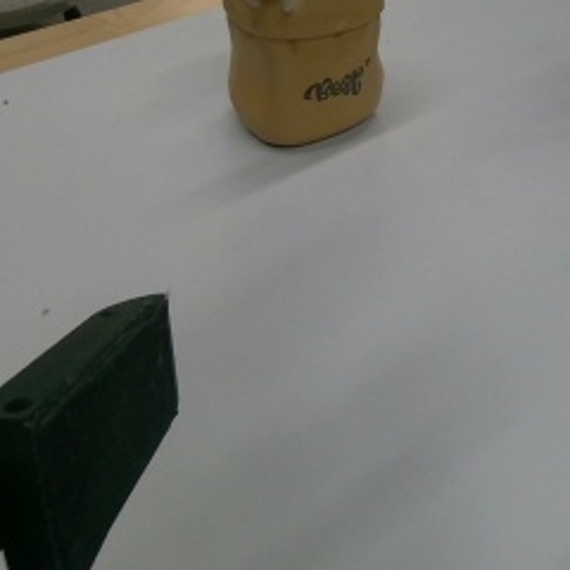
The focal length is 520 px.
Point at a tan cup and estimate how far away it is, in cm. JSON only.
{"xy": [305, 60], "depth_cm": 24.2}
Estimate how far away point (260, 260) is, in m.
0.231
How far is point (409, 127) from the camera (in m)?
0.292
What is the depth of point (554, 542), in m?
0.159
